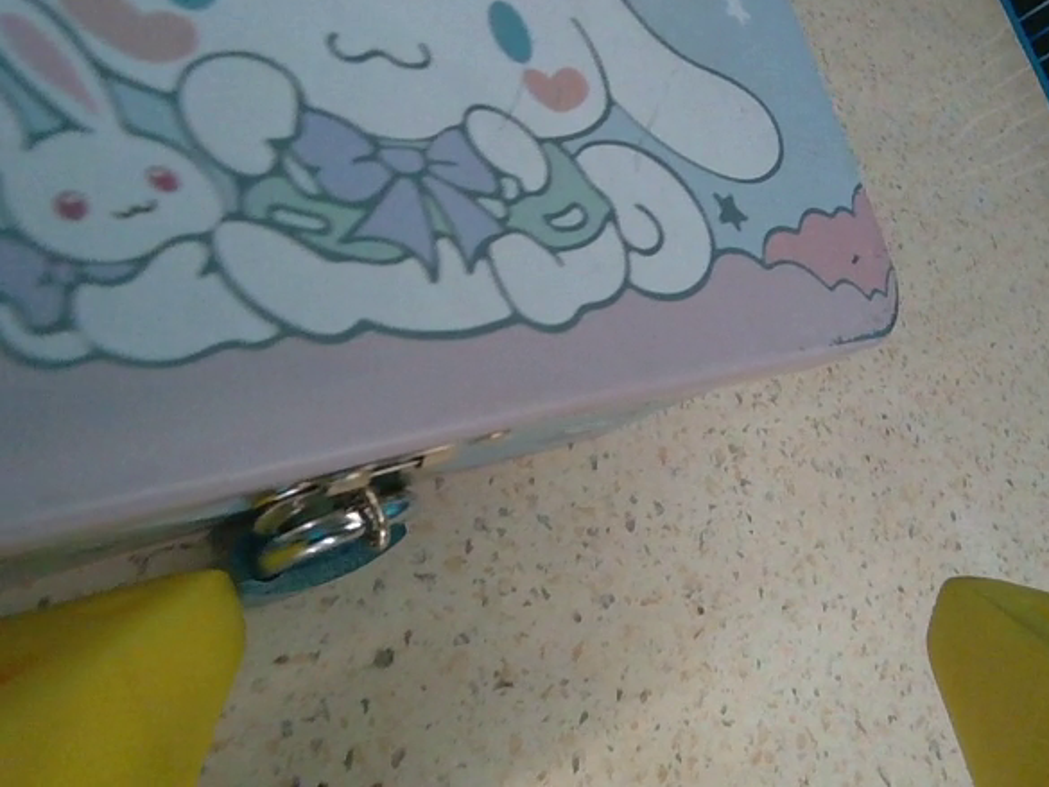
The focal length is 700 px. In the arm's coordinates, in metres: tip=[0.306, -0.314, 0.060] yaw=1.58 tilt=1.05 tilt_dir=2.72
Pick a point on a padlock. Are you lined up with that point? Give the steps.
Padlock: pixel (320, 533)
Where the gripper would land if it went straight down: (433, 629)
Error right in the picture ~ -0.029 m
Error up in the picture ~ 0.011 m
Picture right, in the arm's axes = (cos(yaw), sin(yaw)) = (cos(1.58), sin(1.58)) = (-0.009, 1.000)
Picture up, in the arm's axes = (-sin(yaw), cos(yaw)) = (-1.000, -0.009)
Move = error right * picture right + error up * picture up = -0.029 * (-0.009, 1.000) + 0.011 * (-1.000, -0.009) = (-0.011, -0.029) m
Target = tip + move = (0.306, -0.314) + (-0.011, -0.029) = (0.295, -0.343) m
Length of the move = sqrt((-0.011)**2 + (-0.029)**2) = 0.031 m
Lined up (within 0.02 m)? 0.031 >= 0.02, so no
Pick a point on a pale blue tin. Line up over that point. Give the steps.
Pale blue tin: pixel (449, 160)
Where the gripper would land if it went straight down: (433, 629)
Error right in the picture ~ -0.037 m (measured in the arm's xy plane; from this camera angle, the point appears right of the landing spot)
Error up in the picture ~ 0.039 m
Picture right, in the arm's axes = (cos(yaw), sin(yaw)) = (cos(1.58), sin(1.58)) = (-0.009, 1.000)
Picture up, in the arm's axes = (-sin(yaw), cos(yaw)) = (-1.000, -0.009)
Move = error right * picture right + error up * picture up = -0.037 * (-0.009, 1.000) + 0.039 * (-1.000, -0.009) = (-0.039, -0.037) m
Target = tip + move = (0.306, -0.314) + (-0.039, -0.037) = (0.267, -0.351) m
Length of the move = sqrt((-0.039)**2 + (-0.037)**2) = 0.054 m
Lined up before moving (within 0.02 m)? 0.054 >= 0.02, so no
